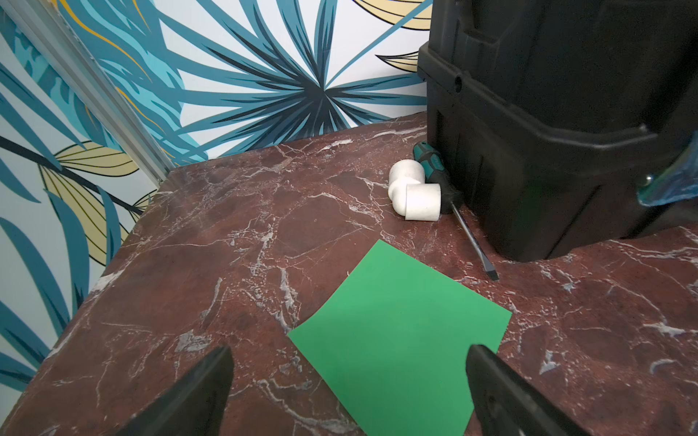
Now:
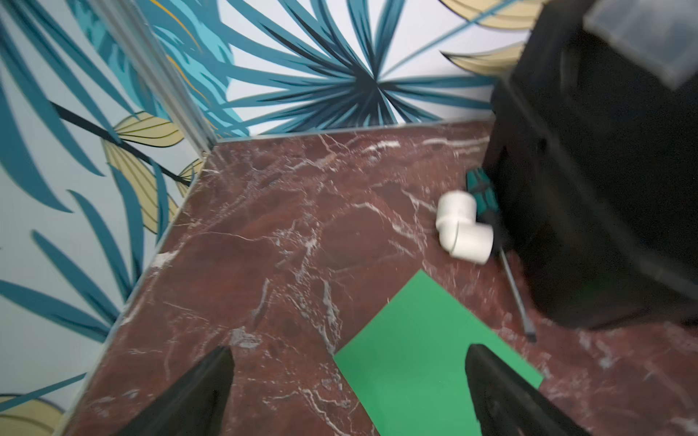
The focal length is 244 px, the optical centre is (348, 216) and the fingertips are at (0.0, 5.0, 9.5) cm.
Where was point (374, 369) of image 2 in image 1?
[337, 342]
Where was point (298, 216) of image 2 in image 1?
[254, 216]
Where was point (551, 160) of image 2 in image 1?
[466, 89]
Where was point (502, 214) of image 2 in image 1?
[448, 173]
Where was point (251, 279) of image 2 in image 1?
[203, 282]
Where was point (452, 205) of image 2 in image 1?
[400, 171]
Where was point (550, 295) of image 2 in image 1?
[501, 234]
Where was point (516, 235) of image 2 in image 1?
[463, 189]
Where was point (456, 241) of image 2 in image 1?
[406, 201]
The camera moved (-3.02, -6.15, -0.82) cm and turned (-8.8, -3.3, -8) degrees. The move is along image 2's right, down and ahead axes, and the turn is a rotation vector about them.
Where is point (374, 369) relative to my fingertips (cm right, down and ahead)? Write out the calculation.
In image 1: (337, 342)
Lens distortion: small
Without the rotation = (337, 342) rotated by (8.8, 3.3, 8) degrees = (338, 296)
Disparity in y = 296 - 369 = -73 px
Pixels from centre = 296 - 216 = 80 px
Depth = (focal length * move down - pixels from centre * move ahead) / disparity = (244 * (-6.15) - 80 * (-0.82)) / (-73) = (-1500.6 - (-65.6)) / (-73) = -1435 / (-73) = 19.7 cm
Right of the camera ≈ 2.1 cm
Down from the camera ≈ 11.6 cm
Offset = (right, down, depth) - fingertips = (2.1, 11.6, 19.7) - (0.0, 5.0, 9.5) = (2.1, 6.6, 10.2) cm
Would closing now pinch that exact spot? no
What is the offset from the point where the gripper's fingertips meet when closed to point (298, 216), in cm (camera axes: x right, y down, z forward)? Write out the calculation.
In image 1: (254, 216)
Lens distortion: small
Without the rotation = (254, 216) rotated by (8.8, 3.3, 8) degrees = (272, 167)
Disparity in y = 167 - 216 = -49 px
Pixels from centre = 167 - 216 = -49 px
Depth = (focal length * move down - pixels from centre * move ahead) / disparity = (244 * (-6.15) - (-49) * (-0.82)) / (-49) = (-1500.6 - 40.18) / (-49) = -1540.78 / (-49) = 31.4 cm
Right of the camera = (x - centre x) * depth / focal length = (298 - 348) * 31.4 / 244 = -6.4 cm
Down from the camera = (y - centre y) * depth / focal length = (216 - 216) * 31.4 / 244 = 0.0 cm
Offset = (right, down, depth) - fingertips = (-6.4, 0.0, 31.4) - (0.0, 5.0, 9.5) = (-6.4, -5.0, 21.9) cm
Would closing now pinch that exact spot? no
